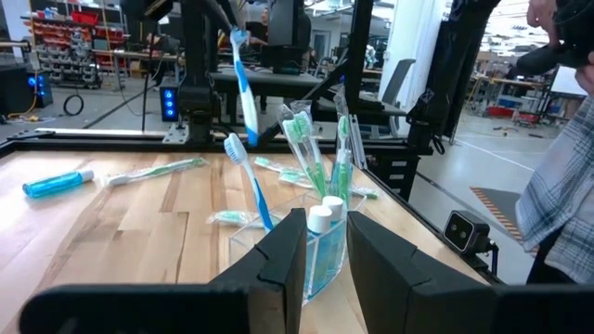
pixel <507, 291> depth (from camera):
3.5 cm
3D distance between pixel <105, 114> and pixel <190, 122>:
297.5 cm
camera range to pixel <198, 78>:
63.4 cm
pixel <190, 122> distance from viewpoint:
68.1 cm
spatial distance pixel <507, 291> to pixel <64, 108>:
405.6 cm
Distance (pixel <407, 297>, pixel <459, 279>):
1.1 cm
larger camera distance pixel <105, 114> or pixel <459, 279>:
pixel <105, 114>
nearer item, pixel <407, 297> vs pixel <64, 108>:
pixel <407, 297>
